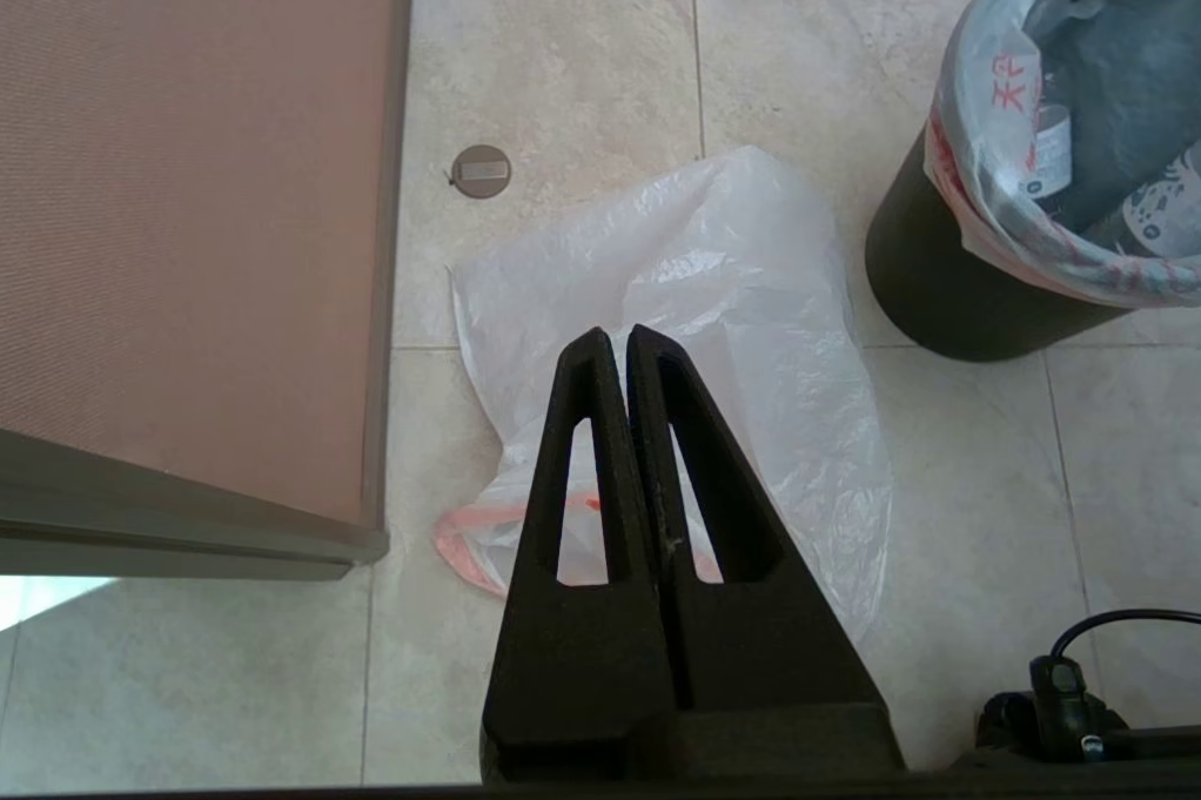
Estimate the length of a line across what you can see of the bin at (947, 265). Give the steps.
Physical span ≈ 17.6 cm
Edges: (879, 206), (1044, 348)
Apparent span = √((1044 - 879)² + (348 - 206)²) = 218 px
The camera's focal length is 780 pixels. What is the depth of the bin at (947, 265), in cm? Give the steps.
Depth = focal length · physical span / apparent span = 780 · 17.6 / 218 = 63.0 cm
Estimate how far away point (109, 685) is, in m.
0.636
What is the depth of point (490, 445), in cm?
69.3
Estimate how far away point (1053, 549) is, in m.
0.667
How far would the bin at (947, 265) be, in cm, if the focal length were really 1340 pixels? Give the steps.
Depth = focal length · physical span / apparent span = 1340 · 17.6 / 218 = 108.2 cm
